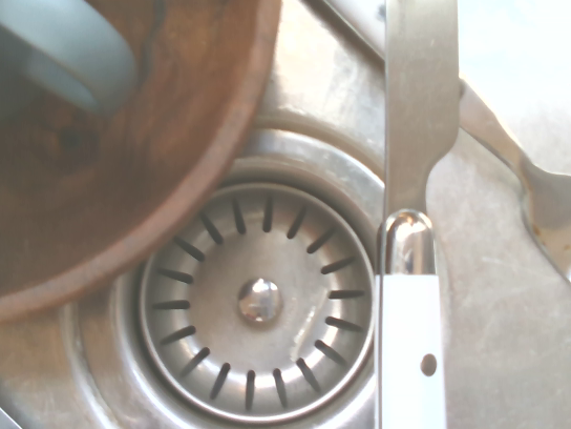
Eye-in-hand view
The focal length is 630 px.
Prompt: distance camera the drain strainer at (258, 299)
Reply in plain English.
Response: It's roughly 22cm from the lens.

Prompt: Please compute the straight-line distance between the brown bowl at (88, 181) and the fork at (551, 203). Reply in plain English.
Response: My estimate is 14cm.

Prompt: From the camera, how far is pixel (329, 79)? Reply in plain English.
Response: Maybe 21cm.

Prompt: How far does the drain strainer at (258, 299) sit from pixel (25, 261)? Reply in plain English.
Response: Around 8cm, point to point.

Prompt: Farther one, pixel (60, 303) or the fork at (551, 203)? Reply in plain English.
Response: I think the fork at (551, 203).

